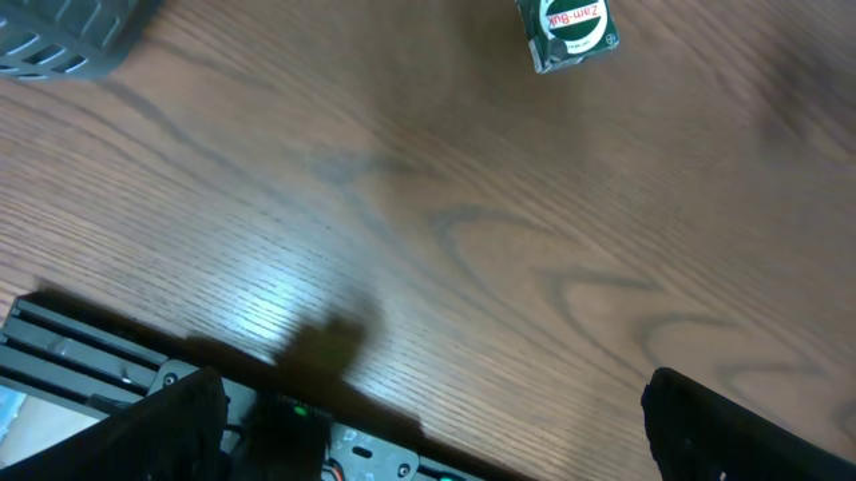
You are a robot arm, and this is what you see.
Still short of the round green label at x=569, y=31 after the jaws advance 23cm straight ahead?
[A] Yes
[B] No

[A] Yes

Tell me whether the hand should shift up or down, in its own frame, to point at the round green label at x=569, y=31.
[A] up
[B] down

[A] up

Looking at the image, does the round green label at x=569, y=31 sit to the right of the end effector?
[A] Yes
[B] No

[A] Yes

